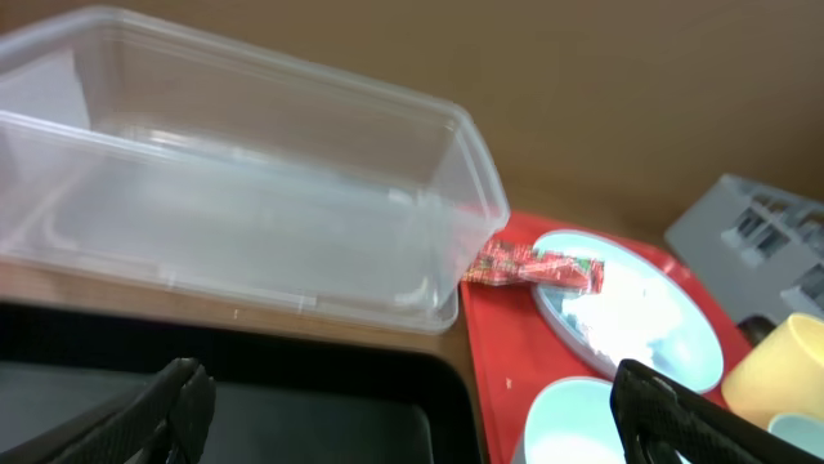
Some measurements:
**If the image were rotated a full 360 degrees, which side would the plate seen at (641, 322) be on, right or left?
1: right 2: left**
1

**If this photo were flipped top-to-bottom, on which side of centre would the plate seen at (641, 322) be: right or left?
1: right 2: left**
1

